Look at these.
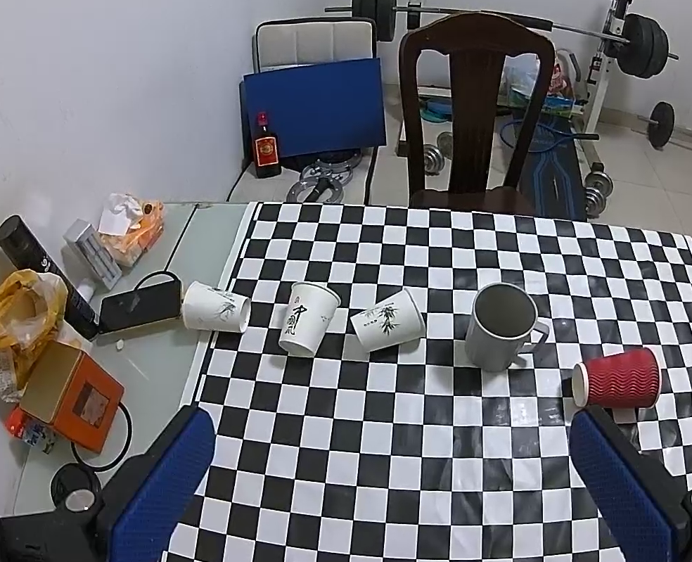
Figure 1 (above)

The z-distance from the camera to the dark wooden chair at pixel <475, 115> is 1.085 m.
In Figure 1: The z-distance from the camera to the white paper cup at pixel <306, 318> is 0.581 m.
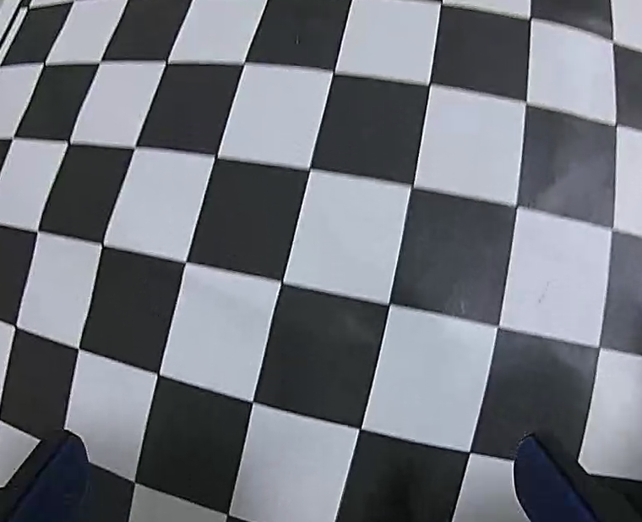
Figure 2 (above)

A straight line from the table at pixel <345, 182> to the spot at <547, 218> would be 0.076 m long.
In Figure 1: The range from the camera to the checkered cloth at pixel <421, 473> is 0.494 m.
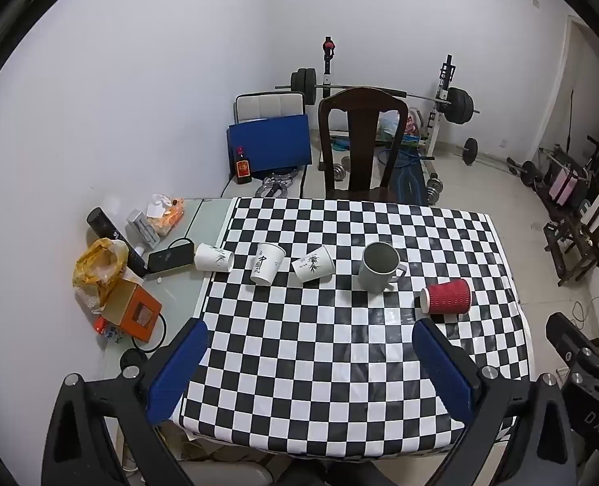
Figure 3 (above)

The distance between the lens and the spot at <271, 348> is 0.506 m.
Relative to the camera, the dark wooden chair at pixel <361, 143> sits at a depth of 1.085 m.
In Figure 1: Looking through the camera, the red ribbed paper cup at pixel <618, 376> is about 0.465 m away.
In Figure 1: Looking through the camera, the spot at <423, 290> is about 0.662 m away.
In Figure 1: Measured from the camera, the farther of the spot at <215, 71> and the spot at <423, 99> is the spot at <423, 99>.
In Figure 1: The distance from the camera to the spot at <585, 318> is 0.601 m.
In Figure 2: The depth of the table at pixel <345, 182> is 0.192 m.
